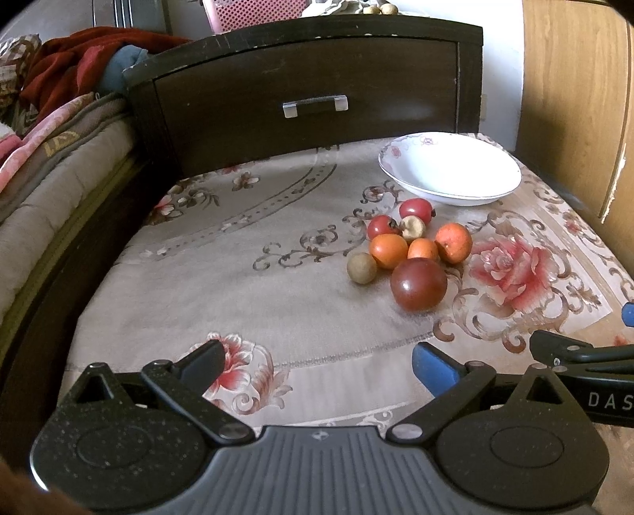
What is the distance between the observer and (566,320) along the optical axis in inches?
6.74

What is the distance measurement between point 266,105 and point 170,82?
0.473 feet

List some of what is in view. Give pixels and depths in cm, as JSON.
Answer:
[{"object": "empty white bowl", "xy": [450, 168], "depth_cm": 33.3}, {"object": "dark red round fruit", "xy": [418, 283], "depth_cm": 19.0}, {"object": "dark wooden cabinet", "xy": [309, 91], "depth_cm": 34.2}]

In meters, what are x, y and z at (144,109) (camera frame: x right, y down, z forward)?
(-0.251, -0.238, 0.320)

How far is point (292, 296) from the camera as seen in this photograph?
23.7 cm

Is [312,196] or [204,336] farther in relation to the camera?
[312,196]

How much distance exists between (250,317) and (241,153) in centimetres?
27.3

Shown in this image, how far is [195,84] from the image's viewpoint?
312 millimetres

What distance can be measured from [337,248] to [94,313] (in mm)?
246

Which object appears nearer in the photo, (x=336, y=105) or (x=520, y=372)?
(x=520, y=372)

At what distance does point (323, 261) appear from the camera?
0.261m

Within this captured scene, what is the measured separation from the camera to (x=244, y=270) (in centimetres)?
26.3

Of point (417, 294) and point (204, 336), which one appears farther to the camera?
point (204, 336)

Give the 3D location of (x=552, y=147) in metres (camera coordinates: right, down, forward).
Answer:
(0.671, -0.363, 0.585)

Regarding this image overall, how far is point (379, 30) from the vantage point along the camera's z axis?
0.281 meters

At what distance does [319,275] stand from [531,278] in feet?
0.620

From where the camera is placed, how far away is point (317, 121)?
37.2 centimetres

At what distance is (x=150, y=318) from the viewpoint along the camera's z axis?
0.230m
